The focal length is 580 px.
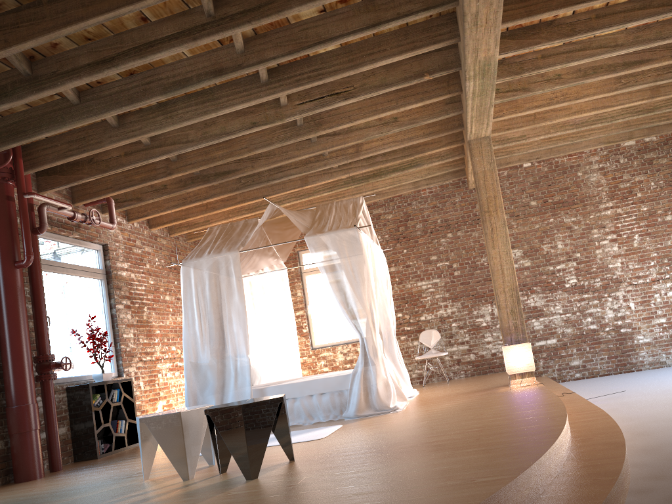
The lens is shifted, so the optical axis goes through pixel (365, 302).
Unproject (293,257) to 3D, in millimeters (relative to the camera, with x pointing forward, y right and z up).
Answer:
(10399, -1282, 799)

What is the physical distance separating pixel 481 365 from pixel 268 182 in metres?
4.59

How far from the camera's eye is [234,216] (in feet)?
30.6

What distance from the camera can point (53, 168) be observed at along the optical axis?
6.63m

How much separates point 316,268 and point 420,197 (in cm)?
221

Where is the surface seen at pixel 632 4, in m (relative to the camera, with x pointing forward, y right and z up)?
(5.56, 2.56, 2.85)

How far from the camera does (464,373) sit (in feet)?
31.9

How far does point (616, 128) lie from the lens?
889 cm

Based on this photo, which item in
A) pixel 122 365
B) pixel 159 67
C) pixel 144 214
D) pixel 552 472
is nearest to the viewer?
pixel 552 472

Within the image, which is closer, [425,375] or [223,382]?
[223,382]

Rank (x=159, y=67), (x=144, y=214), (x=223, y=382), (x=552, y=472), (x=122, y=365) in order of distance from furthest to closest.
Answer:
(x=144, y=214) → (x=122, y=365) → (x=223, y=382) → (x=159, y=67) → (x=552, y=472)

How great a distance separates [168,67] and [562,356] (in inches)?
285

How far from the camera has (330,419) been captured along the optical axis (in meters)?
6.40

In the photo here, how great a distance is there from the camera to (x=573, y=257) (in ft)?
31.2

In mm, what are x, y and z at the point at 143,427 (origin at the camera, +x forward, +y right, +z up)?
(4475, -1708, -970)

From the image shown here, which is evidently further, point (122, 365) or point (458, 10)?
point (122, 365)

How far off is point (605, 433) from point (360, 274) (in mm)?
3239

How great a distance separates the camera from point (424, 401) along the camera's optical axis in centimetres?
696

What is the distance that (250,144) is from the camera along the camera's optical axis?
6.83m

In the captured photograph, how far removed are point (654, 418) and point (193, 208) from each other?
6.84 m

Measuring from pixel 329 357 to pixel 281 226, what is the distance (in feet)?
10.0

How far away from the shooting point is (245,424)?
12.4 ft

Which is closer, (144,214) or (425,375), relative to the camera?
(144,214)
